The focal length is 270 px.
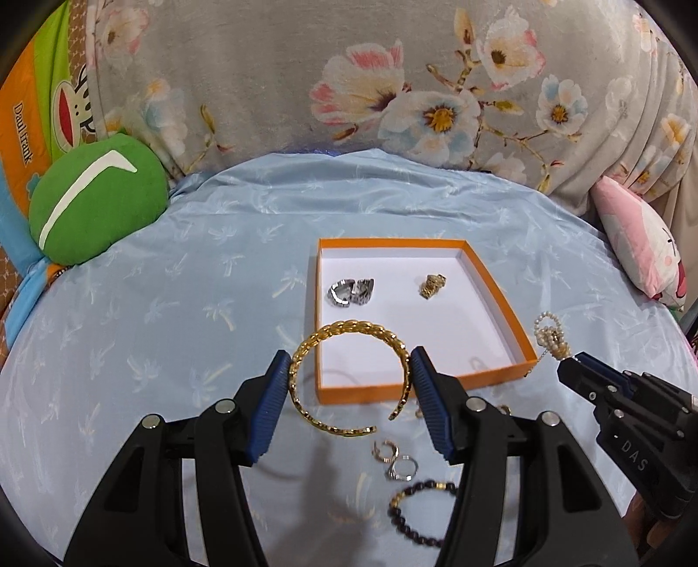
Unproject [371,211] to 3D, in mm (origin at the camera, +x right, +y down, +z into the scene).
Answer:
(39, -126, 457)

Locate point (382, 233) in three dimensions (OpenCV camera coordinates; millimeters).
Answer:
(52, -78, 410)

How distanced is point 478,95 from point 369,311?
0.489m

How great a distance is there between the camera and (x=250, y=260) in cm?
35.2

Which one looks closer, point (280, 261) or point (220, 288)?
point (220, 288)

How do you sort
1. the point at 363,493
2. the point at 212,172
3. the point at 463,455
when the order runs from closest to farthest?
the point at 463,455, the point at 363,493, the point at 212,172

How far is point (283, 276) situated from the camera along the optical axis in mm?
330

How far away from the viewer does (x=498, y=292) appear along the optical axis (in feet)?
0.913

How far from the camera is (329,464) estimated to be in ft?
0.551

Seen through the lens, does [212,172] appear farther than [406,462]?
Yes

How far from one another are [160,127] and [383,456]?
67.8 centimetres

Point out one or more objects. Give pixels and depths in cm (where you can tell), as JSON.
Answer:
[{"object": "gold bangle", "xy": [349, 336]}, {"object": "bead bracelet", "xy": [415, 510]}, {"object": "orange box", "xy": [493, 284], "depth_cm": 28.8}]

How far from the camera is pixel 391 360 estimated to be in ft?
0.802

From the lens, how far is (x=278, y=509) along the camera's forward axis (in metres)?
0.136

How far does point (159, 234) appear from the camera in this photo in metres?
0.384

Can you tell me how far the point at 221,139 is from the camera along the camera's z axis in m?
0.464

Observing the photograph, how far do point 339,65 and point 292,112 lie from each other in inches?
5.21

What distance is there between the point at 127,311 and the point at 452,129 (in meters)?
0.656
